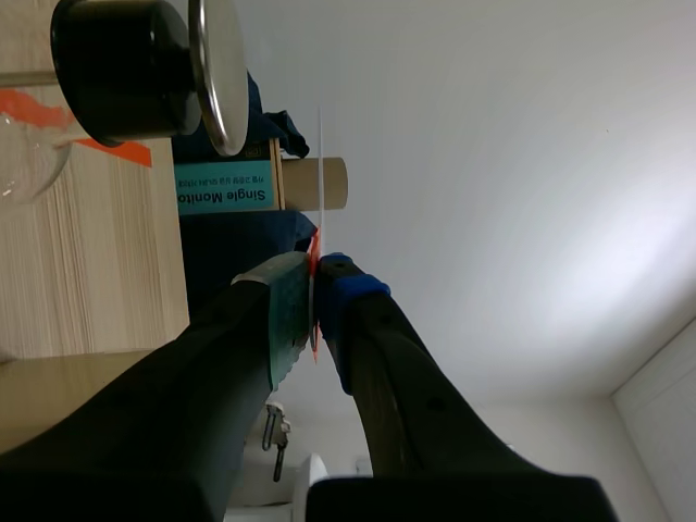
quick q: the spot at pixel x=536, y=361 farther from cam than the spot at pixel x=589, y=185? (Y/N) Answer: Y
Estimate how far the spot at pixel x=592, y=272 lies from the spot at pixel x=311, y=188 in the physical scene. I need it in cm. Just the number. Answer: 130.5
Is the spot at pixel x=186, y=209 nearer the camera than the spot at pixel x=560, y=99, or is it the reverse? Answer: spot at pixel x=186, y=209
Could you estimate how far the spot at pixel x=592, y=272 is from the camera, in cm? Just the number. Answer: 153.1
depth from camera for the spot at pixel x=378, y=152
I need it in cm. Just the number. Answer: 112.7
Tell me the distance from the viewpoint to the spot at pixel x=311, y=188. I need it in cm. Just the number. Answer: 62.2
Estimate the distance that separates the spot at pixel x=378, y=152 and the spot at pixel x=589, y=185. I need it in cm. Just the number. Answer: 64.3
